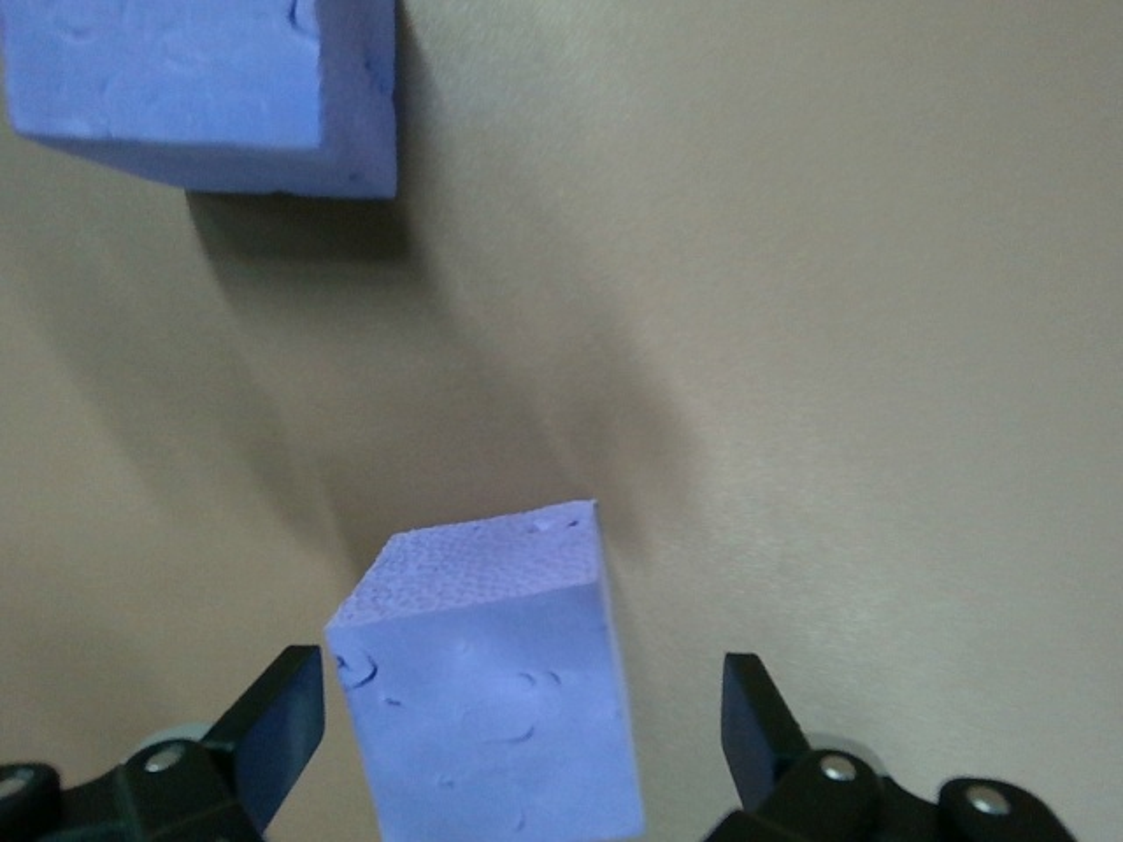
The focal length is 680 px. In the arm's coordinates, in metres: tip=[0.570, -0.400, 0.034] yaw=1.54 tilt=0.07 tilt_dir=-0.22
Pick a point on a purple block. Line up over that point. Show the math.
Purple block: pixel (493, 693)
Where the gripper would land: (524, 685)
Offset right in the picture ≈ -0.004 m
Offset up in the picture ≈ 0.009 m
Picture right, in the arm's axes = (cos(yaw), sin(yaw)) = (cos(1.54), sin(1.54)) = (0.031, 1.000)
Picture up, in the arm's axes = (-sin(yaw), cos(yaw)) = (-1.000, 0.031)
Move = offset right · picture right + offset up · picture up = -0.004 · (0.031, 1.000) + 0.009 · (-1.000, 0.031) = (-0.009, -0.004) m
New position = tip + move = (0.570, -0.400) + (-0.009, -0.004) = (0.561, -0.404) m
Distance to move = √((-0.009)² + (-0.004)²) = 0.010 m
Lined up before the move (within 0.02 m)? 0.010 < 0.02, so yes
